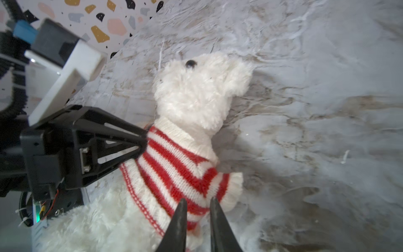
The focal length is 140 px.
the shoulder at (157, 142) relative to the jaws, all three axes please
I need it in centimetres. Reply in plain English. In the tool frame, the shoulder at (157, 142) is offset from the fingertips by 4.3 centimetres to the left, 0.1 centimetres up and 7.0 centimetres forward.
